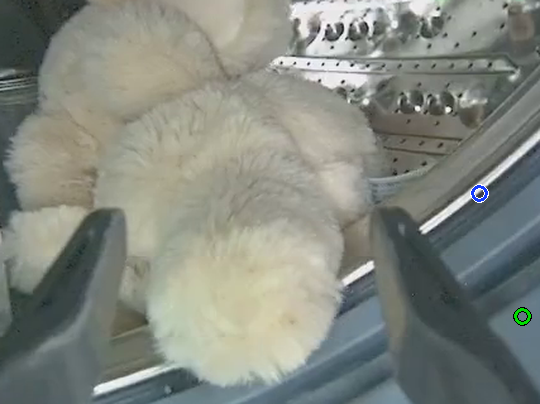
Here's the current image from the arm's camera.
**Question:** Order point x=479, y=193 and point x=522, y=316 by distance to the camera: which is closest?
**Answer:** point x=522, y=316

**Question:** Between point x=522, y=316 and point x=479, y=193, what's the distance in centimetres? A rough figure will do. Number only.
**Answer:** 5

